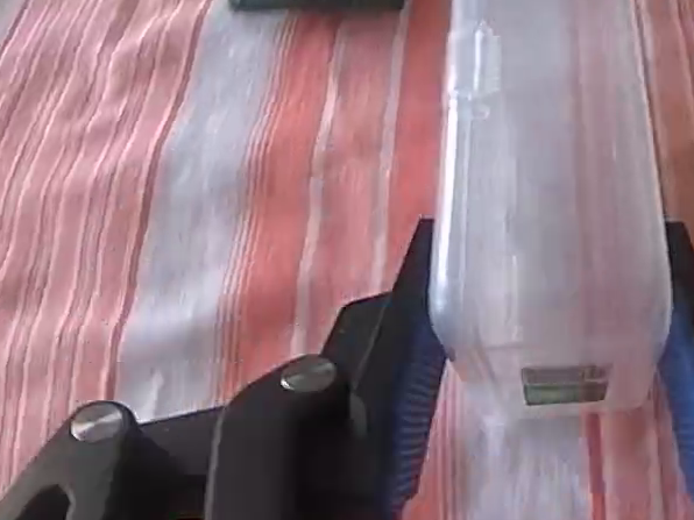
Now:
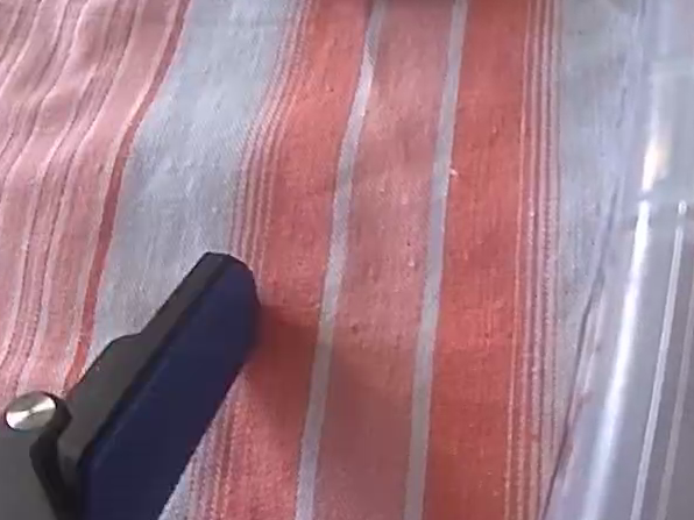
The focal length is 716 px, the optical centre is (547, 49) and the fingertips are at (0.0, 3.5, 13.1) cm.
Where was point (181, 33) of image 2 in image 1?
[192, 69]
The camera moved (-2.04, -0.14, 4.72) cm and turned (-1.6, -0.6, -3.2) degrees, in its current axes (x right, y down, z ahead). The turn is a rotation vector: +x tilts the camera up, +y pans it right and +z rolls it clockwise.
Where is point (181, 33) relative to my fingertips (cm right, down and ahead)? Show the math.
Match in image 1: (192, 69)
Lens distortion: too large to triangulate
Depth: about 14.3 cm
Right of the camera: about -8.1 cm
Down from the camera: about -0.4 cm
From the fingertips = (right, down, depth) - fingertips = (-8.1, -0.4, 14.3) - (0.0, 3.5, 13.1) = (-8.1, -3.9, 1.2) cm
Between the fingers? no
